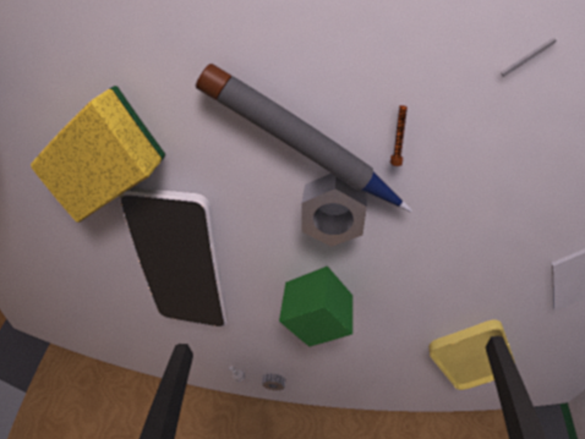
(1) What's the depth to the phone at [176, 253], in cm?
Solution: 26.8 cm
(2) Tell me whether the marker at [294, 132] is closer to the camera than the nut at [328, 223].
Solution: Yes
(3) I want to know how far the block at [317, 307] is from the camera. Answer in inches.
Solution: 9.4 in
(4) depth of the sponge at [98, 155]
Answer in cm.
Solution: 19.6 cm
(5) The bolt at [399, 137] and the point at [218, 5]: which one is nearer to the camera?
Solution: The point at [218, 5]
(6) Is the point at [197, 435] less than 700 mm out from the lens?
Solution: Yes
